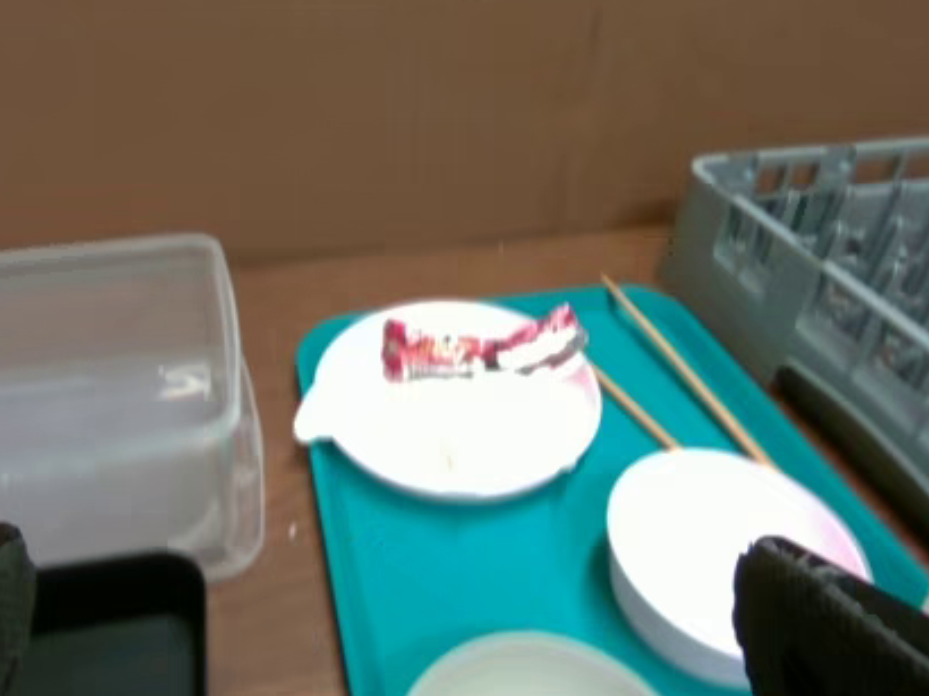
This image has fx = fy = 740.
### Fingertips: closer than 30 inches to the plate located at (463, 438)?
yes

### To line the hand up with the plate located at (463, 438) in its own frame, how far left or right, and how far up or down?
right: 1.9 inches and down: 8.2 inches

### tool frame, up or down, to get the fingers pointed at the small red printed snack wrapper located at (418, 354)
down

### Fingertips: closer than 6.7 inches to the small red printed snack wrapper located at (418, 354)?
no

